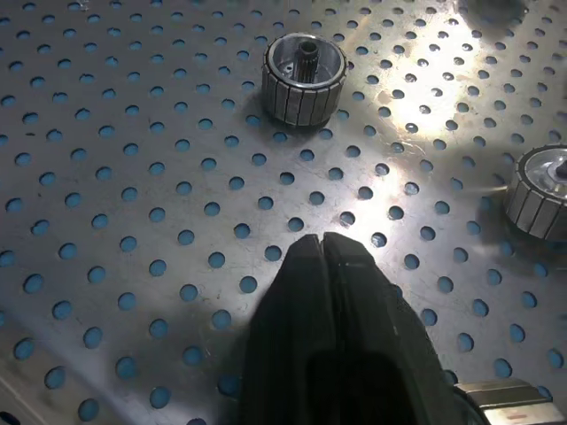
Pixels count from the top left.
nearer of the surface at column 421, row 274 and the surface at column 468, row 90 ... the surface at column 421, row 274
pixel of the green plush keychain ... no green plush keychain visible
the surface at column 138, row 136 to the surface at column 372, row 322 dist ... 5 inches
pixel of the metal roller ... column 303, row 79
